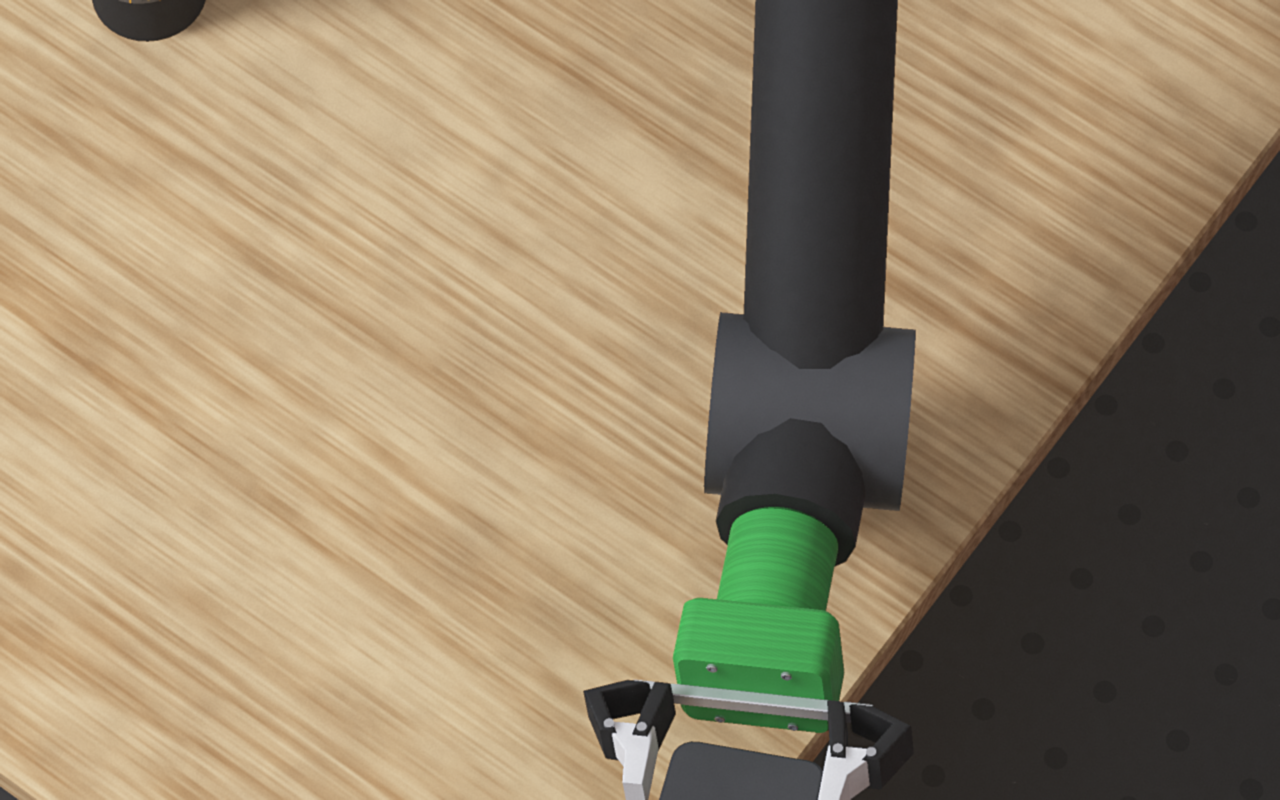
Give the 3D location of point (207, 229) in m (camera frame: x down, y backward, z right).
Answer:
(-0.086, -2.310, -0.218)

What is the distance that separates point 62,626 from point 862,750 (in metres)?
0.419

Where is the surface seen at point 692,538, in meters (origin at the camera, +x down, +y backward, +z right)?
(0.068, -2.241, 0.026)

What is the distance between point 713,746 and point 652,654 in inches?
6.14

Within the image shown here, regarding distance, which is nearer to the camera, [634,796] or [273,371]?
[634,796]

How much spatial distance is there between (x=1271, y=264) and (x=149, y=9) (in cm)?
94.6

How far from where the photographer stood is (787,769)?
2.055 m

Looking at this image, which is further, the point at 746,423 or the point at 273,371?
the point at 273,371

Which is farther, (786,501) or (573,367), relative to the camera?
(573,367)

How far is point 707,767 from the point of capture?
2.060 m

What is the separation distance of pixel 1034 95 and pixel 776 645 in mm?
409

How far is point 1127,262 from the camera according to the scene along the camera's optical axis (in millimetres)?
2303

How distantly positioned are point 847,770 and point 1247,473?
0.944 meters

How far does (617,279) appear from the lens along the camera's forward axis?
229.9cm

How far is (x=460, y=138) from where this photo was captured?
233.2 cm

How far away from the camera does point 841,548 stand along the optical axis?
2135 mm

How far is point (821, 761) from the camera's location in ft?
9.357

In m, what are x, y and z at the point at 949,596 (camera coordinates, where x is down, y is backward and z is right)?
(0.124, -2.898, 0.195)

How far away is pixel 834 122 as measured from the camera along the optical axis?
211.2cm

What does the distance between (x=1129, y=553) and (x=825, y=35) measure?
0.877 metres

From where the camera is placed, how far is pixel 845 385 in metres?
2.132
